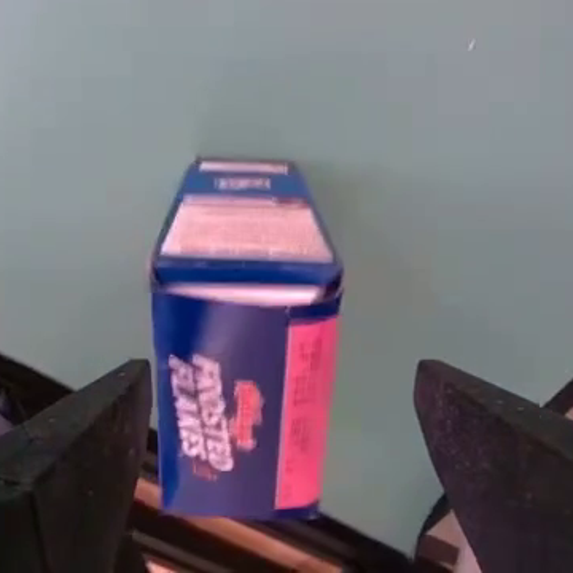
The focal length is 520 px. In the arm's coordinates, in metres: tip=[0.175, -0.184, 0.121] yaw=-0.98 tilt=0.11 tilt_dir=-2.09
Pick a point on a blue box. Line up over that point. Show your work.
Blue box: at (244, 343)
Spot straight below the gripper: (286, 381)
Offset right in the image ≈ -0.009 m
Offset up in the image ≈ 0.010 m
Image right, in the arm's axes = (cos(yaw), sin(yaw)) = (cos(-0.98), sin(-0.98)) = (0.557, -0.830)
Image up, in the arm's axes = (-sin(yaw), cos(yaw)) = (0.830, 0.557)
Move = offset right × image right + offset up × image up = -0.009 × (0.557, -0.830) + 0.010 × (0.830, 0.557) = (0.003, 0.013) m
Target = tip + move = (0.175, -0.184) + (0.003, 0.013) = (0.178, -0.171) m
Length of the move = √(0.003² + 0.013²) = 0.013 m
Lined up to begin with (within 0.02 m)? 0.013 < 0.02, so yes
